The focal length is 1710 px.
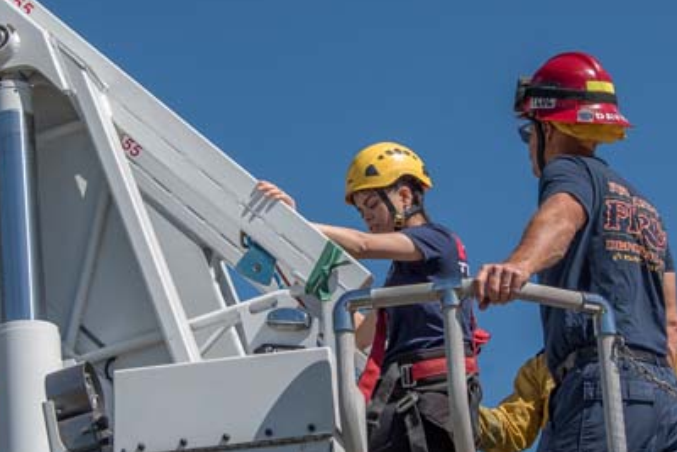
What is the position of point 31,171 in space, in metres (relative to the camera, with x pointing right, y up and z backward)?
(-1.24, 0.22, -6.92)

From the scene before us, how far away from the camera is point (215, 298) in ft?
22.9

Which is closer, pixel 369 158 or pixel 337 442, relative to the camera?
pixel 337 442

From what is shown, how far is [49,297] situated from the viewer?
6968 mm

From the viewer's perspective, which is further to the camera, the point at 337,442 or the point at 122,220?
the point at 122,220

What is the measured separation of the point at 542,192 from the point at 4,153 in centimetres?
245

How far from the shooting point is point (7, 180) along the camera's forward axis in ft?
22.6

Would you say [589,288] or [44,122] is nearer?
[589,288]

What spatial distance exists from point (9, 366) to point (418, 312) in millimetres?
1556

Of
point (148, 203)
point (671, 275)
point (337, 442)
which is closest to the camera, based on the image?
point (337, 442)

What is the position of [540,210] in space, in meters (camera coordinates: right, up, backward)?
(0.64, 0.05, -5.40)

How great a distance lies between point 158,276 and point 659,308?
2.02 meters

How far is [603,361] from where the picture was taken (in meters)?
5.02

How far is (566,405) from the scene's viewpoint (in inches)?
207

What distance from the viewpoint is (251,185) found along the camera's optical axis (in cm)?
683

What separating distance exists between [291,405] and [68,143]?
93.8 inches

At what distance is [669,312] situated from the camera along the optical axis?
19.8 ft

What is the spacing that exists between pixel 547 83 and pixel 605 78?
7.9 inches

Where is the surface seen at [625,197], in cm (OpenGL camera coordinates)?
(96, 10, -565)

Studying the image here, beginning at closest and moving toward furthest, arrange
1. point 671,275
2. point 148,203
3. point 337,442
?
point 337,442
point 671,275
point 148,203

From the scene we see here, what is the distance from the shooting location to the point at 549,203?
5.40 metres

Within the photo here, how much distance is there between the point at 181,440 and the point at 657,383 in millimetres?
1491

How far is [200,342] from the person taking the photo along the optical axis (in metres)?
6.89
